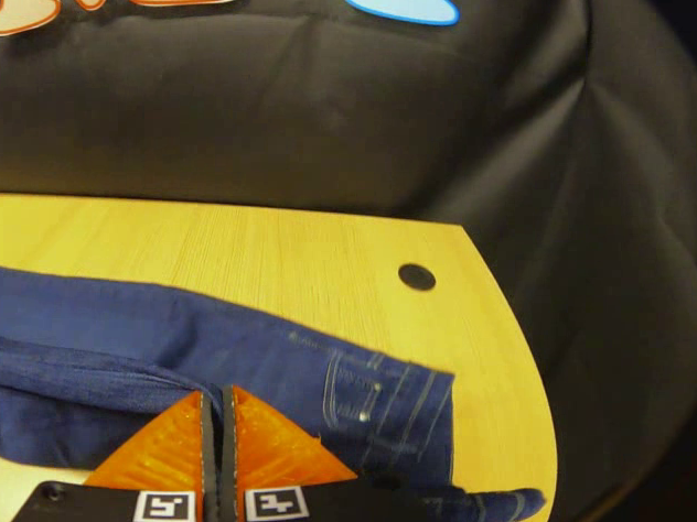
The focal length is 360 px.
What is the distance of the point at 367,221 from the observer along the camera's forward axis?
577 mm

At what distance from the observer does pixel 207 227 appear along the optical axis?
467 mm

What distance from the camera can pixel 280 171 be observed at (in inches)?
19.69

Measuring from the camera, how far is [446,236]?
1.965 feet

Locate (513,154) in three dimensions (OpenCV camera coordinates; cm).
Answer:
(33.9, -21.3, 60.6)

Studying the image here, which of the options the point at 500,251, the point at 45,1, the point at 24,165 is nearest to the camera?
the point at 45,1

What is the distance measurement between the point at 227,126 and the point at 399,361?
0.39 m

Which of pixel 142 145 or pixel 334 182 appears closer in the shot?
pixel 142 145

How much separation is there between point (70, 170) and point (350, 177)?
0.44m

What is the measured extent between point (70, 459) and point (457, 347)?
0.40 meters

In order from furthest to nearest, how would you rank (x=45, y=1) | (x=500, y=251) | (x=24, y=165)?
(x=500, y=251) > (x=24, y=165) > (x=45, y=1)

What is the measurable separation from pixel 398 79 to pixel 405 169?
0.534 feet

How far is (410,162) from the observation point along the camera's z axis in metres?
0.55

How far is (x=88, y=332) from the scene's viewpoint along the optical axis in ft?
0.84

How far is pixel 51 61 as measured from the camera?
0.27 meters

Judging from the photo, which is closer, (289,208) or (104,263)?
(104,263)

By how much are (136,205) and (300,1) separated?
1.397 feet

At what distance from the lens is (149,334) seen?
0.920ft

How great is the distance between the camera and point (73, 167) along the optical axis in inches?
15.53

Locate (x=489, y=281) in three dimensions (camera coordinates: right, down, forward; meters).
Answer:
(0.222, 0.037, 0.518)

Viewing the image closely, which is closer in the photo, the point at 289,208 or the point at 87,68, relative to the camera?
the point at 87,68

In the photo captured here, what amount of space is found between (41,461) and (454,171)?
27.25 inches

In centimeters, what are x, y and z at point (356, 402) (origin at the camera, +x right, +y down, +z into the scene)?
(1.6, 13.3, 28.0)
